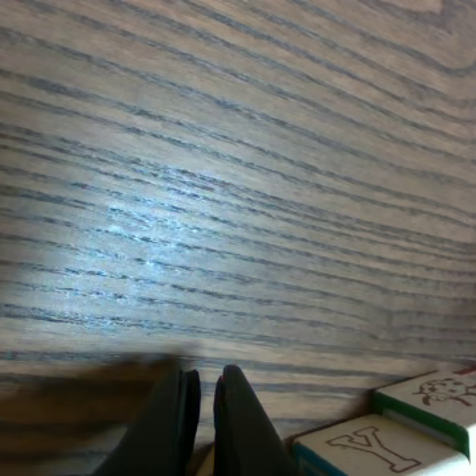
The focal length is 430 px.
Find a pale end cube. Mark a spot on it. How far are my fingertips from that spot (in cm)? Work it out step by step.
Where the fingertips would meet: at (187, 391), depth ≈ 9.5 cm
Pale end cube: at (370, 447), depth ≈ 10.9 cm
Ahead = object depth − fingertip depth = 10.9 − 9.5 = 1.4 cm
Right of the fingertips ≈ 4.7 cm
Down from the fingertips ≈ 1.9 cm
Total distance = √(ahead² + right² + down²) = √(1.4² + 4.7² + 1.9²) = 5.3 cm
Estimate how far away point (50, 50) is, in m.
0.094
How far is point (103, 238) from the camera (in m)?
0.099
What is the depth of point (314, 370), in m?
0.122
